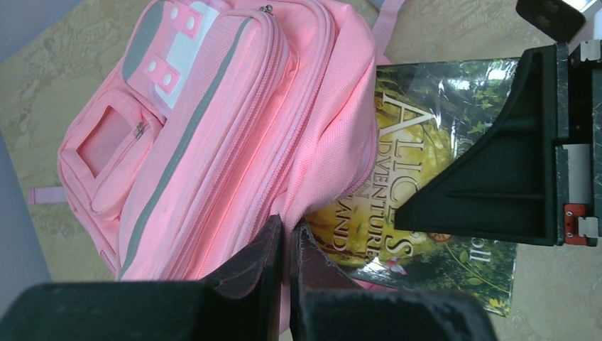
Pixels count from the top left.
As seen in the photo, which lies farther from the camera: point (287, 14) or point (125, 142)?
[a] point (287, 14)
[b] point (125, 142)

b

Point (58, 101) closer than 84 centimetres to the lens?
[a] Yes
[b] No

a

Is point (487, 19) less than 20 centimetres away from where the picture was taken?
[a] Yes
[b] No

b

